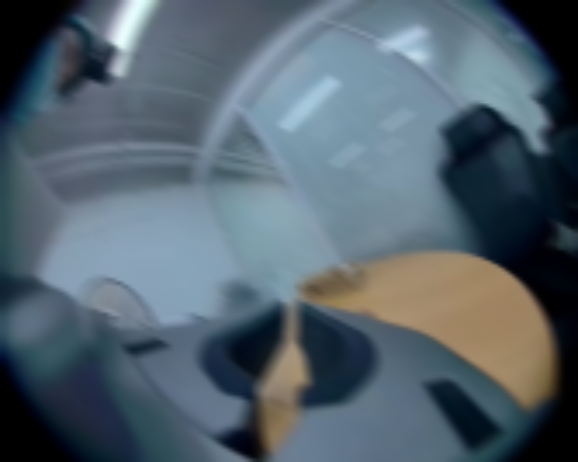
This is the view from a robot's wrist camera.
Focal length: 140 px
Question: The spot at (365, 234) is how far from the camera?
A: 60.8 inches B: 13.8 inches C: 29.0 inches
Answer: C

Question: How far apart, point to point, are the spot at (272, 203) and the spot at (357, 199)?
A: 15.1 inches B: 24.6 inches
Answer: B

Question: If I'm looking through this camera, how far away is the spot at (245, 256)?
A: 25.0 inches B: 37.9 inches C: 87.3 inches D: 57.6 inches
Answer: D

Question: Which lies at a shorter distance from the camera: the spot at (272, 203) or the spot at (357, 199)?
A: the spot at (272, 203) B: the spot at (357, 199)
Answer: B

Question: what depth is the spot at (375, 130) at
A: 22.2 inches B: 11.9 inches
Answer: A

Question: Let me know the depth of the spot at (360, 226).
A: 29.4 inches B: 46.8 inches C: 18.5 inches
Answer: A

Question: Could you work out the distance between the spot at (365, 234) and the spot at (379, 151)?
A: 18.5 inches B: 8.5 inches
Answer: A

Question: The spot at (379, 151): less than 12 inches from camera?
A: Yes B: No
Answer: B

